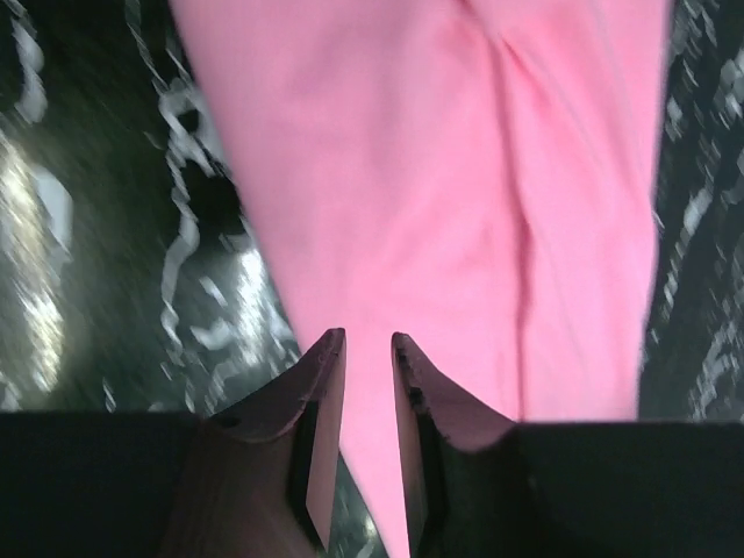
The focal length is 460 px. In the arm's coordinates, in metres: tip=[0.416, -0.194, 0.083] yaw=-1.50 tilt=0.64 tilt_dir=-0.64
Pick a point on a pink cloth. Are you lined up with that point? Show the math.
Pink cloth: pixel (443, 159)
Going straight down, the gripper lands at: (306, 276)
Gap right in the picture ~ 0.066 m
Gap up in the picture ~ 0.048 m
Picture right, in the arm's axes = (cos(yaw), sin(yaw)) = (cos(-1.50), sin(-1.50)) = (0.071, -0.997)
Picture up, in the arm's axes = (-sin(yaw), cos(yaw)) = (0.997, 0.071)
Move = gap right * picture right + gap up * picture up = 0.066 * (0.071, -0.997) + 0.048 * (0.997, 0.071) = (0.053, -0.062) m
New position = tip + move = (0.416, -0.194) + (0.053, -0.062) = (0.469, -0.256) m
Distance to move = sqrt(0.053**2 + (-0.062)**2) = 0.082 m
Lined up (within 0.02 m)? 0.082 >= 0.02, so no
